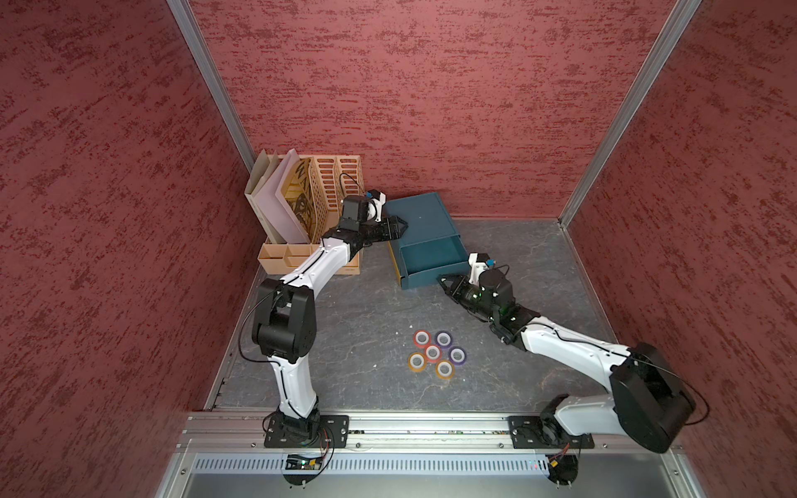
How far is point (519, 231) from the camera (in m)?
1.20
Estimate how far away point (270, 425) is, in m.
0.76
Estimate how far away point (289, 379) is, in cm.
57.0
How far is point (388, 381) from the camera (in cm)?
84.0
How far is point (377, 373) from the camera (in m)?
0.85
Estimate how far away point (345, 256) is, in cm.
66.8
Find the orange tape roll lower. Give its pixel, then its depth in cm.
(445, 369), 86.0 cm
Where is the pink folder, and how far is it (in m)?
(284, 230), 0.998 m
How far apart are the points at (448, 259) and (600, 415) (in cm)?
51.2
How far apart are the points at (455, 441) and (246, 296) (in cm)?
81.4
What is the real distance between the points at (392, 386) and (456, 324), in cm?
26.8
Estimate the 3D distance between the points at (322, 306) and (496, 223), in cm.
74.6
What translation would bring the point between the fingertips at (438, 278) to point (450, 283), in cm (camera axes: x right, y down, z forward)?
2.9, 1.0, -2.9
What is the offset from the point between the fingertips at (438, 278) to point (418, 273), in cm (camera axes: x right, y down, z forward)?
-5.7, -1.5, -3.0
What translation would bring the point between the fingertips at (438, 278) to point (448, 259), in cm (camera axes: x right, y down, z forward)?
3.7, -4.9, 8.1
